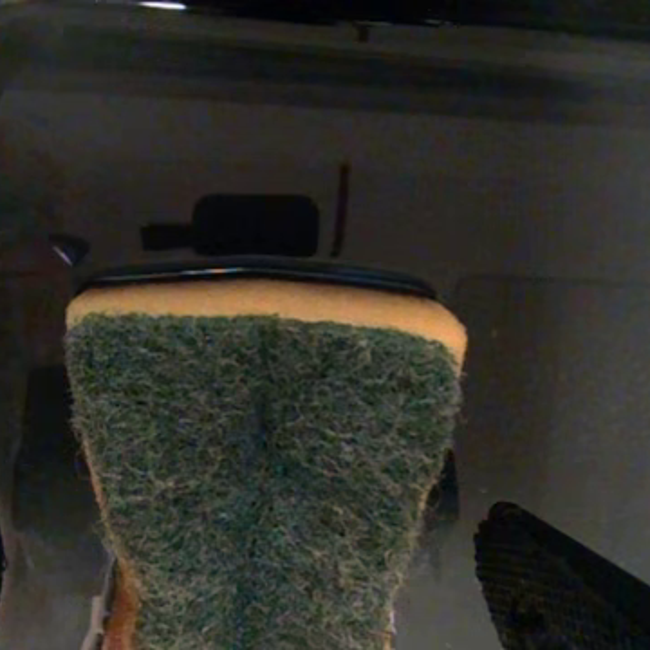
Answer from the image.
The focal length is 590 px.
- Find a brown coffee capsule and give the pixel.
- This photo doesn't show any brown coffee capsule.
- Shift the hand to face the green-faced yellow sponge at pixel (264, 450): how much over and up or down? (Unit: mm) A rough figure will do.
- Right by 4 mm, up by 20 mm
